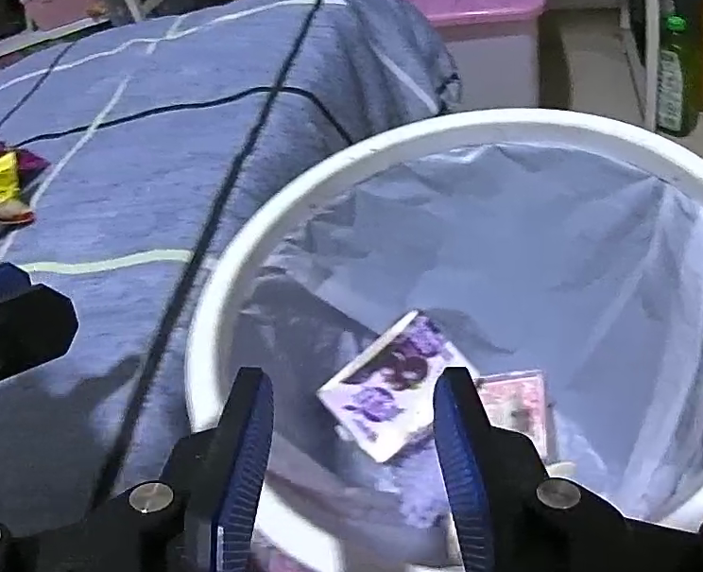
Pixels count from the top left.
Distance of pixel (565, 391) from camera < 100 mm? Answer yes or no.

No.

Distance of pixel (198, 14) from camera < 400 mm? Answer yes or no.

No.

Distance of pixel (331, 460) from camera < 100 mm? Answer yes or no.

No.

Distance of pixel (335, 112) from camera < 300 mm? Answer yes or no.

No.

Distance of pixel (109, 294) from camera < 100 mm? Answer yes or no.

No.

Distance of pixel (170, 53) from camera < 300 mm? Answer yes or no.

No.

